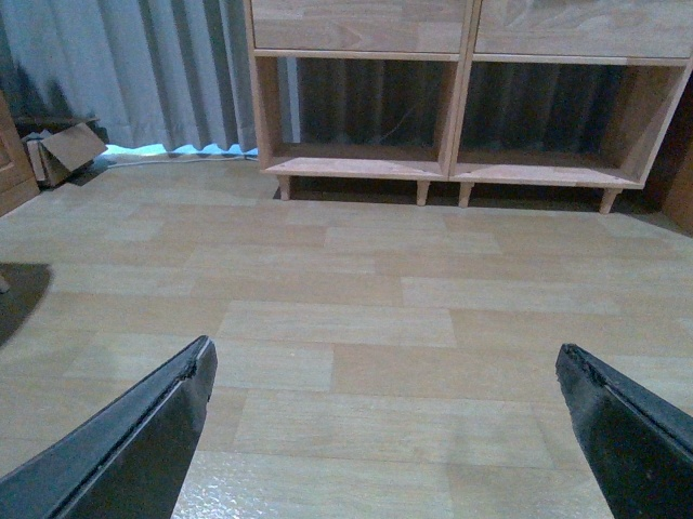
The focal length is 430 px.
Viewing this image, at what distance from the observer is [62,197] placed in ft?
4.726

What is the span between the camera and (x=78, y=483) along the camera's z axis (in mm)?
60

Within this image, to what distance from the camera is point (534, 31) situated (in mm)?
1104

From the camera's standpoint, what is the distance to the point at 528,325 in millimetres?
905

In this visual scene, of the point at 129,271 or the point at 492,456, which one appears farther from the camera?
the point at 129,271

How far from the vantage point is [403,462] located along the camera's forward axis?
638 millimetres

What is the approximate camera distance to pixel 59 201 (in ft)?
4.612

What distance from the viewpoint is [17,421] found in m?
0.685

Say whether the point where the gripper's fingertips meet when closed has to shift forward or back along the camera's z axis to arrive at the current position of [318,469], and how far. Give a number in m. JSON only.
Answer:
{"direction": "forward", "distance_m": 0.524}

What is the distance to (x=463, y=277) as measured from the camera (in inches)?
41.56

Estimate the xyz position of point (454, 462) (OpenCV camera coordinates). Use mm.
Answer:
(161, 293, 639)

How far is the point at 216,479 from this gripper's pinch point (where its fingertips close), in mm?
612

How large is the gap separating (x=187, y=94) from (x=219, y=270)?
980 millimetres

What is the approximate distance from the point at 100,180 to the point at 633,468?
5.925ft

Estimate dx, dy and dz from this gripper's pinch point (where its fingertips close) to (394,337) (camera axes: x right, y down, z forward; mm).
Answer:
(89, 124, 768)

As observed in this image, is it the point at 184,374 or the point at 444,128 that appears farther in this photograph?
the point at 444,128

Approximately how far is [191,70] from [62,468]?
6.090ft

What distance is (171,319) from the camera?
0.900 m

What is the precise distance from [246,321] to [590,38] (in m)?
1.111

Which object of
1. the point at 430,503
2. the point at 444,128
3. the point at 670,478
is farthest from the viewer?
the point at 444,128

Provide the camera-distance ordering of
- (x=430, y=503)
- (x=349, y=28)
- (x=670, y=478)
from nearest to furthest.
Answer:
(x=670, y=478) → (x=430, y=503) → (x=349, y=28)

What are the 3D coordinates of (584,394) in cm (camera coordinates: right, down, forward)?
(5.1, 2.7, 9.1)

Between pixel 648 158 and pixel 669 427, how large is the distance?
1.577m

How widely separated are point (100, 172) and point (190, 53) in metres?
0.570

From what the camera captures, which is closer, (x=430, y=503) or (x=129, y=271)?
(x=430, y=503)

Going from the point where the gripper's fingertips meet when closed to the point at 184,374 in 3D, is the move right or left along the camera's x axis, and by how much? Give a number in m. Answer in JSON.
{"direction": "left", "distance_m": 0.041}

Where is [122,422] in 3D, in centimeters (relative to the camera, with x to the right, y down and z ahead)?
(-3.7, 2.6, 7.2)
